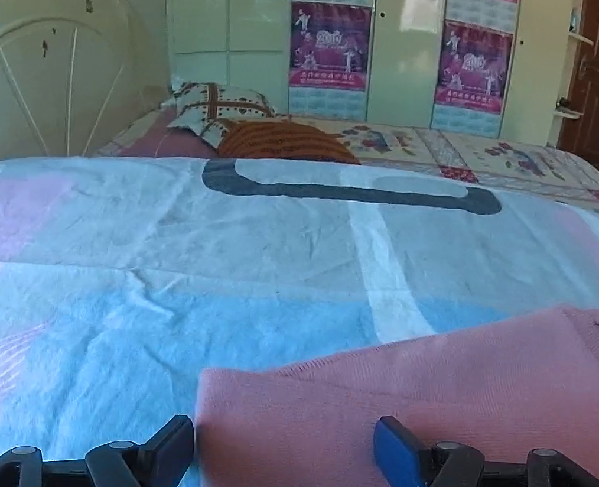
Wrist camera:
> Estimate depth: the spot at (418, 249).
27.5 cm
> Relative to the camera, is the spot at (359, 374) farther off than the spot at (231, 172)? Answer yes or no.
No
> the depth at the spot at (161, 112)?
155.8 cm
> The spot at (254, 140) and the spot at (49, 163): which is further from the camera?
The spot at (254, 140)
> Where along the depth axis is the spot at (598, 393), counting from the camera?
16.8 cm
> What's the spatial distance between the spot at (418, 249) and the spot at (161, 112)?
149.8 cm
